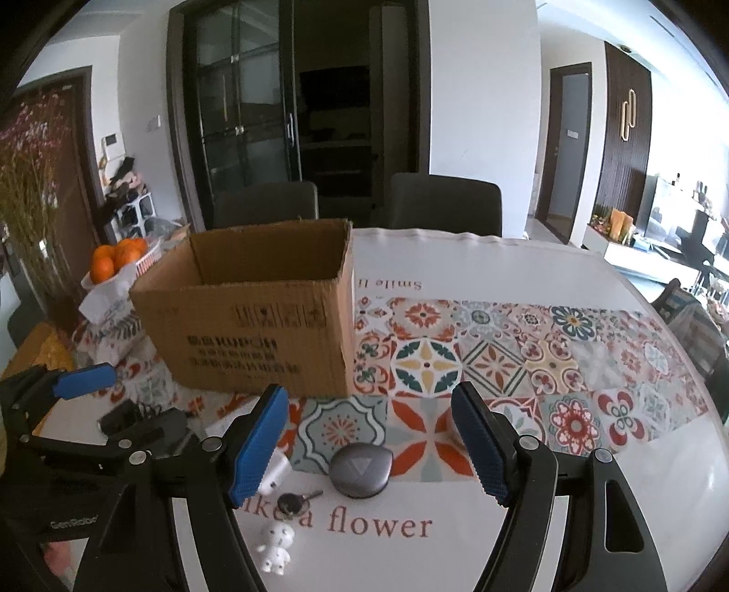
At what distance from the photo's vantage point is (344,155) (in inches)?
69.94

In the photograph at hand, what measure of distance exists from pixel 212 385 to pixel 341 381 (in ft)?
0.54

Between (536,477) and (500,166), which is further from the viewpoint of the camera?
(500,166)

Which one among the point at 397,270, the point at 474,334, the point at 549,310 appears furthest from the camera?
the point at 397,270

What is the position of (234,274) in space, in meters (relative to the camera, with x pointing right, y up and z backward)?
(-0.192, 0.056, -0.367)

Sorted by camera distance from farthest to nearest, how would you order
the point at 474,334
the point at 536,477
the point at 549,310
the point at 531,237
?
the point at 531,237 > the point at 549,310 > the point at 474,334 > the point at 536,477

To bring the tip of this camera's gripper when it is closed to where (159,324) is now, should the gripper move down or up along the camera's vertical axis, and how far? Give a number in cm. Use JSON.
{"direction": "up", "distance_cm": 2.5}

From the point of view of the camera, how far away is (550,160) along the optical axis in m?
2.61

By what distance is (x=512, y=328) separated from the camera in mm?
384

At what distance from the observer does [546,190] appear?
2858 millimetres

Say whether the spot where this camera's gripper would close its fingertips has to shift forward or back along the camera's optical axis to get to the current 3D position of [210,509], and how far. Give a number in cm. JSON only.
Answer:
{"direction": "back", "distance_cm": 8.1}

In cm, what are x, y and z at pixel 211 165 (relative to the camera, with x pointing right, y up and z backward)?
(-103.0, 96.6, -143.9)

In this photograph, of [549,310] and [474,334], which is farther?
[549,310]

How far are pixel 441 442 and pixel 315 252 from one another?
0.27 metres

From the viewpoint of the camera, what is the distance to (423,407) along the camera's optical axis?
11.40 inches

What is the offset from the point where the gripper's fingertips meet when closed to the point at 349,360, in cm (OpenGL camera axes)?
(-2.1, -1.2, -15.6)

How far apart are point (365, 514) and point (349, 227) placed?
288 mm

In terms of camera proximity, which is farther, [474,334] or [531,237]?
[531,237]

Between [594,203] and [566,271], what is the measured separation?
2289mm

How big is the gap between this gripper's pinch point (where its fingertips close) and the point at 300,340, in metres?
0.13

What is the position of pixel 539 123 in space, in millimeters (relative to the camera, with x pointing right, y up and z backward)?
(898, 1005, -1019)

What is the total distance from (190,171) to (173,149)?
21.0 centimetres

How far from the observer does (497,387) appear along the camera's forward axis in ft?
0.99

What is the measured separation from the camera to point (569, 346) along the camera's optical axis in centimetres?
34.5

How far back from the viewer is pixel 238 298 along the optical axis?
213mm

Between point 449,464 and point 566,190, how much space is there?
12.110 ft

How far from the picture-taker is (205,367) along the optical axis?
0.27 meters
